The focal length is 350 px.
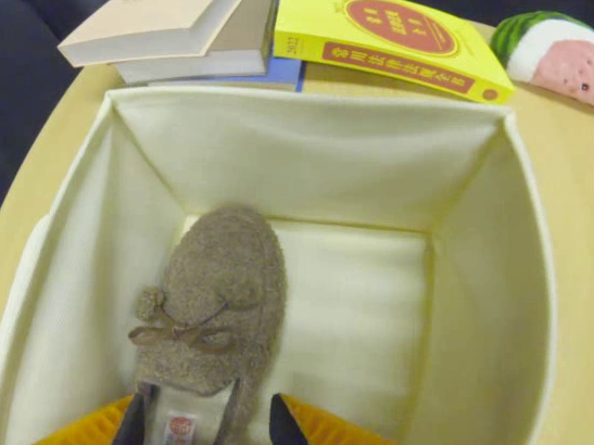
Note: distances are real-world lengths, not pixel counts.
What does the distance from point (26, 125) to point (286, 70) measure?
65.9 cm

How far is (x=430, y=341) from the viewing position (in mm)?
220

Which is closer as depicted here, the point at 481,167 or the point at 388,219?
the point at 481,167

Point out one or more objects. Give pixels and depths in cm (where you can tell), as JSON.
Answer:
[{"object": "plush toy", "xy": [570, 61]}, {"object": "yellow book", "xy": [391, 39], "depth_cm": 31.7}, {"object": "open storage box", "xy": [489, 284], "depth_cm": 15.2}]

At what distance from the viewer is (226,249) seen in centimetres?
19.5

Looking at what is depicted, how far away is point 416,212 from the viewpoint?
223mm

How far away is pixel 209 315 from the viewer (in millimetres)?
174

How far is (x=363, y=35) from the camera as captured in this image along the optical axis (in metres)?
0.312

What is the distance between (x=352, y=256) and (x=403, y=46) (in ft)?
0.857

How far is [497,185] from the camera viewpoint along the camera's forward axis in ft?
0.475

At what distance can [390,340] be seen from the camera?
22.9 centimetres

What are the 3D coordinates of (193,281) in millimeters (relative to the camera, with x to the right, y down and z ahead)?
(-57, 38, 186)

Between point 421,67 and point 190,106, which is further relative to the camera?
point 421,67

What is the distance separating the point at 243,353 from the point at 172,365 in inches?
1.55

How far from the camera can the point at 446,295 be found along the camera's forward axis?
21.0 cm

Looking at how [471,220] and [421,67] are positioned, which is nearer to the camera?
[471,220]

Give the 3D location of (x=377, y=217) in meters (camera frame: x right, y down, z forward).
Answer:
(0.056, -0.004, 0.239)

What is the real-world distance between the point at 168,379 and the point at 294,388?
9.6 centimetres
